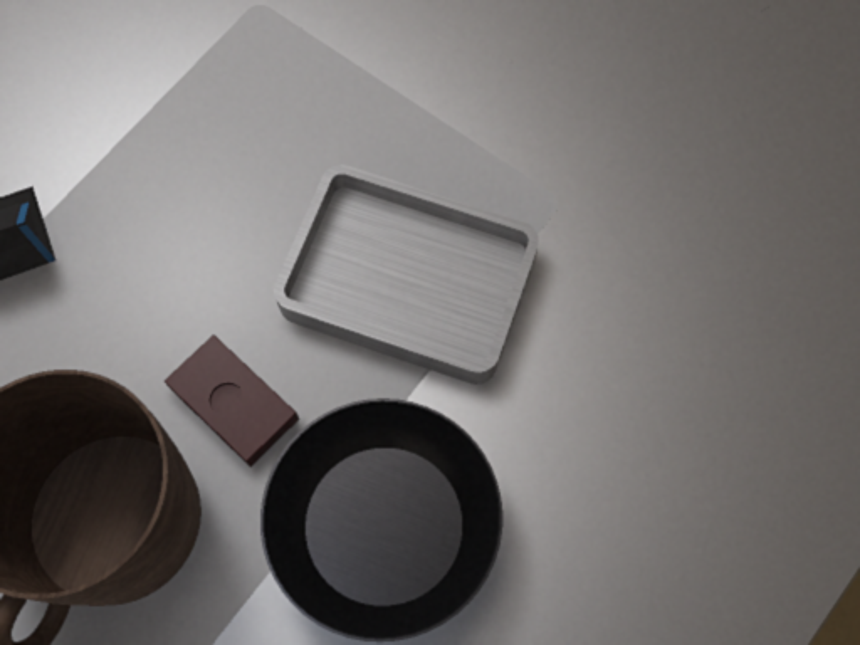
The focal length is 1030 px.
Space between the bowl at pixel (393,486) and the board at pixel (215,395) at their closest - 2.0 centimeters
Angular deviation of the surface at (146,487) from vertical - 90°
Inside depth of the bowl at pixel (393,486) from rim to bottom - 2.8 centimeters
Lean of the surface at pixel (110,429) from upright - 6°
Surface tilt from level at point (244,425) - 0°
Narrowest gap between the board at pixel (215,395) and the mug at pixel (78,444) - 2.0 centimeters
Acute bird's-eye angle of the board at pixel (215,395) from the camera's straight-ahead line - 47°
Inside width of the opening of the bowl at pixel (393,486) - 11.2 centimeters
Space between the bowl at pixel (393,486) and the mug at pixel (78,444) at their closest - 3.3 centimeters
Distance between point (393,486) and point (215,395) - 10.4 centimeters
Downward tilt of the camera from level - 70°
